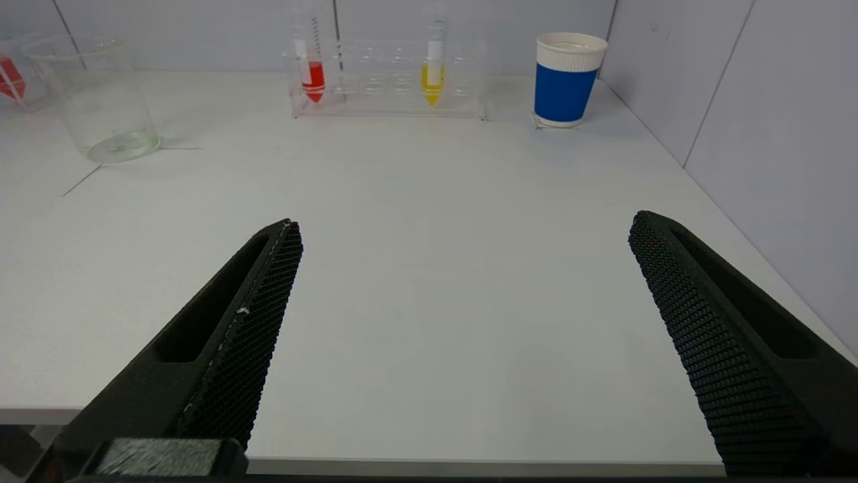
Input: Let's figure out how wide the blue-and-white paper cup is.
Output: 63 mm
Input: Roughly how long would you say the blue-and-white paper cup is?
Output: 108 mm
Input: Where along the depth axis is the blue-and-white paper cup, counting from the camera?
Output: 456 mm
